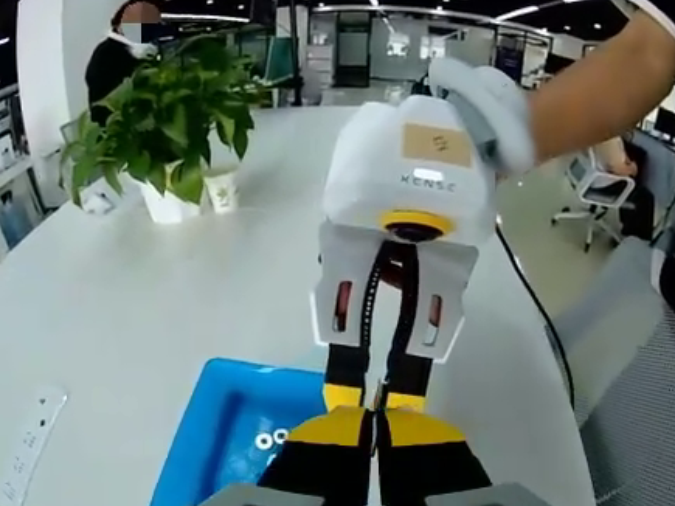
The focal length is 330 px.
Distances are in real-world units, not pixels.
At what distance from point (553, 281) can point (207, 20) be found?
20.481 feet

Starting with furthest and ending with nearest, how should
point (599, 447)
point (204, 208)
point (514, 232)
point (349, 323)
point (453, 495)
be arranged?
point (514, 232) > point (204, 208) > point (599, 447) > point (349, 323) > point (453, 495)

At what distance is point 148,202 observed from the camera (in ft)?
1.885

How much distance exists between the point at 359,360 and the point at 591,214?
2.407m

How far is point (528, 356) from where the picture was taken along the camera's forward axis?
1.020 feet

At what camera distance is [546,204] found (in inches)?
89.82

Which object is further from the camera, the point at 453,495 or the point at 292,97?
the point at 292,97

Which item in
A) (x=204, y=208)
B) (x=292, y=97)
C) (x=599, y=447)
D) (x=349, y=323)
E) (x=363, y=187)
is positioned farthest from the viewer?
(x=292, y=97)

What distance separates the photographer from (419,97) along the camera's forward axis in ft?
0.389

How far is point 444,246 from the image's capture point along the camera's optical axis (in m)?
0.166

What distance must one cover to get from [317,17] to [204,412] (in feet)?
21.508

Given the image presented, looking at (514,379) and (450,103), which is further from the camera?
(514,379)

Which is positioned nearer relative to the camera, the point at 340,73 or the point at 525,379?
the point at 525,379

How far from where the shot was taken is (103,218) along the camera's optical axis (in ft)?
2.109

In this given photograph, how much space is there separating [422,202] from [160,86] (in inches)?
21.67

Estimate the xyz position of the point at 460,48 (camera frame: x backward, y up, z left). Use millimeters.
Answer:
(-4697, 3657, -2065)

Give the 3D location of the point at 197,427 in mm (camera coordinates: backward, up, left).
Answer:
(-231, -145, 122)

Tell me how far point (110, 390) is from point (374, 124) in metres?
0.382

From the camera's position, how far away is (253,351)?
342 millimetres

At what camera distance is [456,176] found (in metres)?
0.105

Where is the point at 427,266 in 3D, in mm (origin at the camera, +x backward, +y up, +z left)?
(-167, -7, -47)

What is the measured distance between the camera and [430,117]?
0.113 m

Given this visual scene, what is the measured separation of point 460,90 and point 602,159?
2.162 metres
